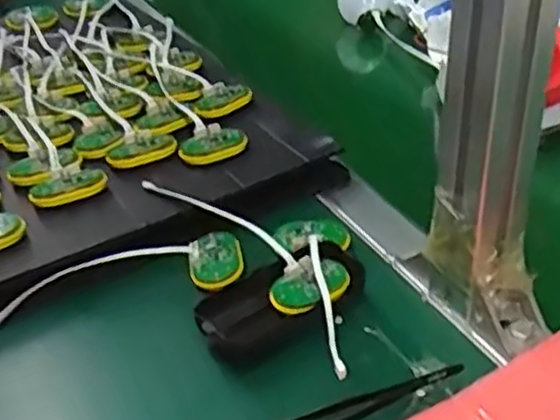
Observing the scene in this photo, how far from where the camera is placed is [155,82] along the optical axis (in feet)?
2.288

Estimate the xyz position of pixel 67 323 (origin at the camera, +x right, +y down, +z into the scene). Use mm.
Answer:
(-143, 76, 509)

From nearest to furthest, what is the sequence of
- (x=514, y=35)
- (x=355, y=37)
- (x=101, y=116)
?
(x=514, y=35) → (x=101, y=116) → (x=355, y=37)

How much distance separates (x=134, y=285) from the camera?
1.699ft

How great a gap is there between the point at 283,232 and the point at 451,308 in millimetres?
133

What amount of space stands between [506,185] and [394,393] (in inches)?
5.30

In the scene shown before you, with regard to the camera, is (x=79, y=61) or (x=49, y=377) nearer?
(x=49, y=377)

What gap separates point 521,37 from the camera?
14.70 inches

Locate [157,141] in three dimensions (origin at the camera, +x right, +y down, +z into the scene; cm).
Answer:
(-9.7, -5.4, 59.5)

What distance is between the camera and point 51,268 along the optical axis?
19.90 inches

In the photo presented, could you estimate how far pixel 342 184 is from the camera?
2.022 feet

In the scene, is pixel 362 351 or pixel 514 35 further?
pixel 362 351

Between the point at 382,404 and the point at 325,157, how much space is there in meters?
0.234

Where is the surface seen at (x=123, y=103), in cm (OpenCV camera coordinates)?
(-13.9, -9.5, 66.8)

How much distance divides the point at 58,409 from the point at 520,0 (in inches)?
15.33

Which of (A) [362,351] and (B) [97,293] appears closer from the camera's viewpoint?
(A) [362,351]

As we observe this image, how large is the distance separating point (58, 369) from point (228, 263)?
0.438 feet

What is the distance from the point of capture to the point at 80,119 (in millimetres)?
633

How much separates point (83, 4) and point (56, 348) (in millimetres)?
460

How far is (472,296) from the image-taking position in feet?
1.498

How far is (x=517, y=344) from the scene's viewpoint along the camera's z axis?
44.7 cm

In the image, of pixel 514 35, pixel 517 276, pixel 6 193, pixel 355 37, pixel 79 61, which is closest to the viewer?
pixel 514 35

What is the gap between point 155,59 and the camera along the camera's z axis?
704 millimetres
